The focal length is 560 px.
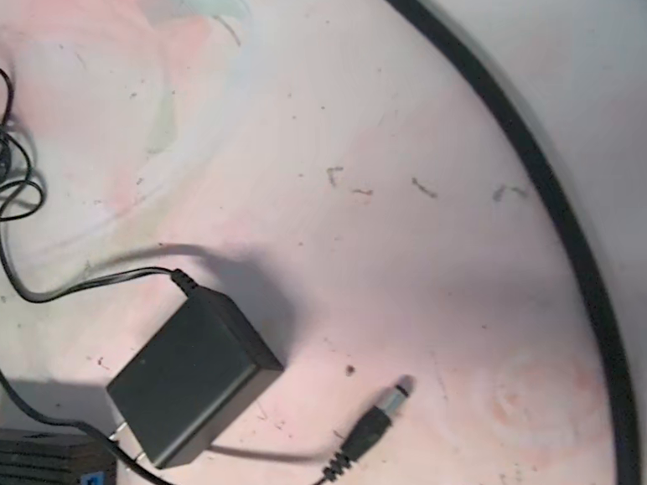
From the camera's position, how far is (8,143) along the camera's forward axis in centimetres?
24.7

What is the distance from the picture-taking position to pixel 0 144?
246 millimetres

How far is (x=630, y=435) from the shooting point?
0.161 meters

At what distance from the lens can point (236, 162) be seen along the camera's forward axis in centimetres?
21.7

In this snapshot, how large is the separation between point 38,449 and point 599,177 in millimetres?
200

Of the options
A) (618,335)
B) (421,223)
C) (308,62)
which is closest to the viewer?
(618,335)

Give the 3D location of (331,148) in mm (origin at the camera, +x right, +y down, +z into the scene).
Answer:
(1, -29, 207)

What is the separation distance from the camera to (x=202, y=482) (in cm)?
19.3

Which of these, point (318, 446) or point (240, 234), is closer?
point (318, 446)

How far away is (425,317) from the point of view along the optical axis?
18.6cm

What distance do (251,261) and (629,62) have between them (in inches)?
4.97

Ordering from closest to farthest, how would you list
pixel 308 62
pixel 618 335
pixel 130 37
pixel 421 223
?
pixel 618 335, pixel 421 223, pixel 308 62, pixel 130 37

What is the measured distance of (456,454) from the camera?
0.571ft

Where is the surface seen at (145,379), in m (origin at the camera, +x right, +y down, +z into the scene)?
(-0.060, 0.044, 0.179)

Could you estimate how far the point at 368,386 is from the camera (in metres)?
0.185

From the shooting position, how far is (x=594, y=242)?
17.8 cm

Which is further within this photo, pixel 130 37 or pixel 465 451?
pixel 130 37

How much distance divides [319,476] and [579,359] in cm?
8.5

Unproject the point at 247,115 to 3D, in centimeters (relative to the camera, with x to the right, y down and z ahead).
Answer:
(-3.0, -4.3, 22.0)

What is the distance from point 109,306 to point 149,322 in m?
0.021

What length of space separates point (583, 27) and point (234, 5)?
0.121 meters

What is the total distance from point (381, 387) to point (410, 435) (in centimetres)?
1.6

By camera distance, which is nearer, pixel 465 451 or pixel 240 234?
pixel 465 451
